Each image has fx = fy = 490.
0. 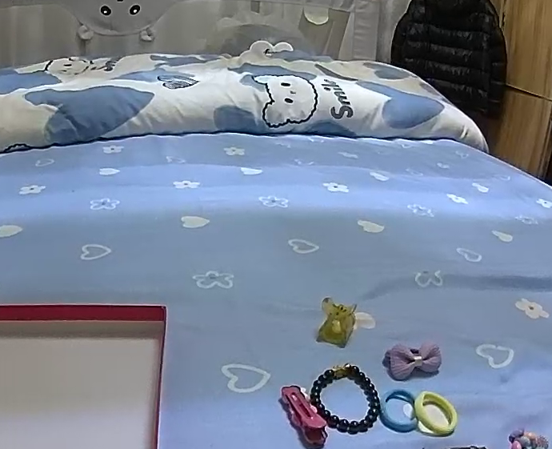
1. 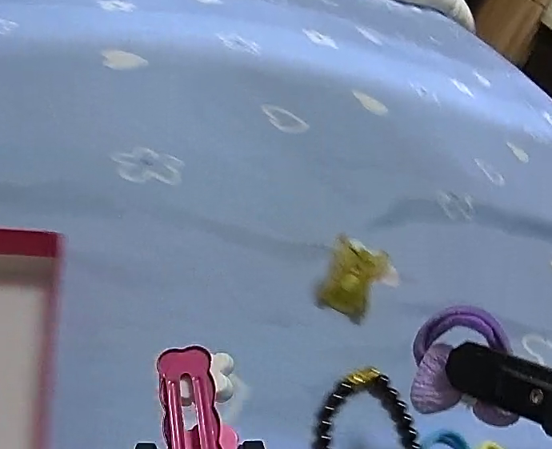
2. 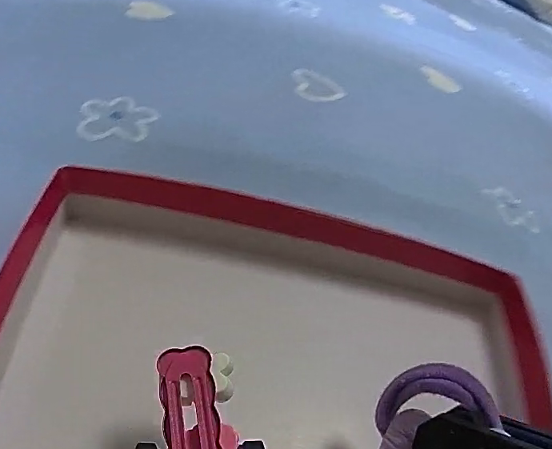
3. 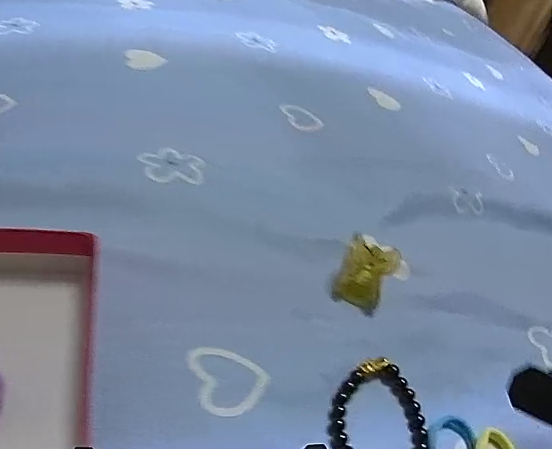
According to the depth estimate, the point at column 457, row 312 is 308 millimetres from the camera.
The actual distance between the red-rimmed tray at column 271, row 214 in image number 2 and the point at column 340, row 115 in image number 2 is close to 133 millimetres.
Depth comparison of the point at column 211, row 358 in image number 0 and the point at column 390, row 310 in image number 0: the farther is the point at column 390, row 310 in image number 0.
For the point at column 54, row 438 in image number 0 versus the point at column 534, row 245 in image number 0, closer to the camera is the point at column 54, row 438 in image number 0.
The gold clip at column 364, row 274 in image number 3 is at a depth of 281 millimetres.
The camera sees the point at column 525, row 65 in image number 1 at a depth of 1896 millimetres.
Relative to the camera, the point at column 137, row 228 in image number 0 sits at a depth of 608 millimetres.
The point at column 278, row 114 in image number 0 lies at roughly 1179 millimetres from the camera.
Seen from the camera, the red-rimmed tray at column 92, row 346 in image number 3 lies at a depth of 204 millimetres.
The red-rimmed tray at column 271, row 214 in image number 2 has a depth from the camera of 204 millimetres.
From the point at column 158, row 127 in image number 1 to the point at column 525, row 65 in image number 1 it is 2068 millimetres.
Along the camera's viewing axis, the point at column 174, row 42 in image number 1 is 455 millimetres out.
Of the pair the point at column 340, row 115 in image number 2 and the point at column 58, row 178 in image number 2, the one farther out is the point at column 340, row 115 in image number 2.
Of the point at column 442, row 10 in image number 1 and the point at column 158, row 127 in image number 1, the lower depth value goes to the point at column 158, row 127 in image number 1.
